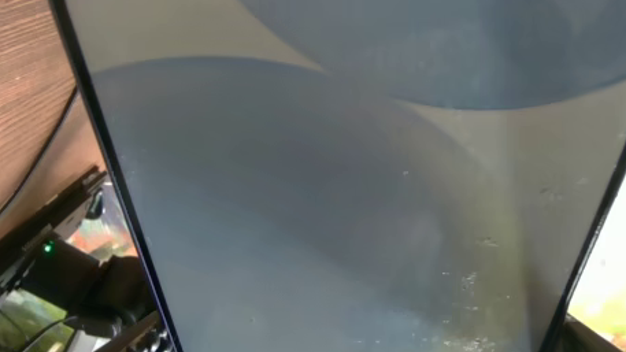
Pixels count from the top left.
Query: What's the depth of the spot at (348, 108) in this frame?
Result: approx. 63 mm
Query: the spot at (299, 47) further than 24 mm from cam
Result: yep
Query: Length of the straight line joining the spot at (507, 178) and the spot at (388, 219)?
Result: approx. 20 mm
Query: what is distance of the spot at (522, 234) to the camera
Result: approx. 71 mm
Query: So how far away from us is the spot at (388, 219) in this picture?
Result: approx. 72 mm
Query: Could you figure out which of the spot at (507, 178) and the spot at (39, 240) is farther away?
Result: the spot at (39, 240)
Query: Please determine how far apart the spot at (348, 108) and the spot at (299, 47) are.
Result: approx. 11 mm
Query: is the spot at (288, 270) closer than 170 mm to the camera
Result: yep
